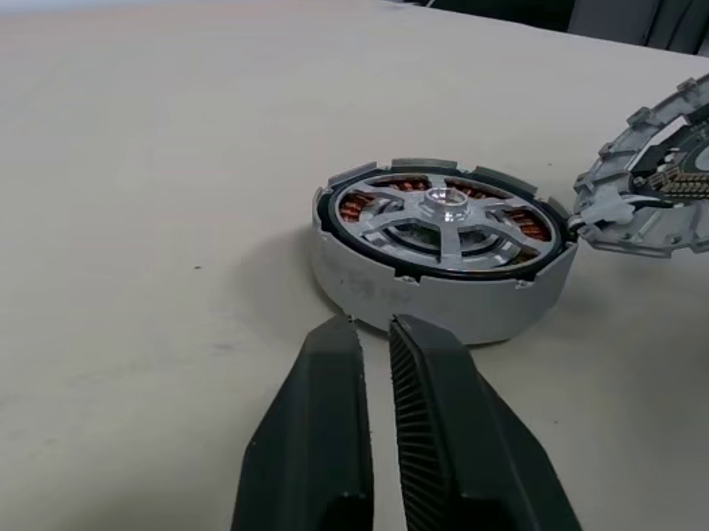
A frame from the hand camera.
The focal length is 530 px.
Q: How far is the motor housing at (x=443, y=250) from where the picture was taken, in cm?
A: I'd say 17.2 centimeters.
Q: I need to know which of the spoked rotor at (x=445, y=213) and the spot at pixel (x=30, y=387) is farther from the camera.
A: The spoked rotor at (x=445, y=213) is the farther one.
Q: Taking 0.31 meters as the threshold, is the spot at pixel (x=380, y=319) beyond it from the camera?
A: No
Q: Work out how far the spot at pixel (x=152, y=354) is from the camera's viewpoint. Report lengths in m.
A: 0.157 meters, roughly.
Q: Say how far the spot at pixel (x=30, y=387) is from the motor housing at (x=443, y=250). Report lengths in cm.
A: 12.9 centimeters
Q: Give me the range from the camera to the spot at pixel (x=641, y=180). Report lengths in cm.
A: About 18.2 centimeters.
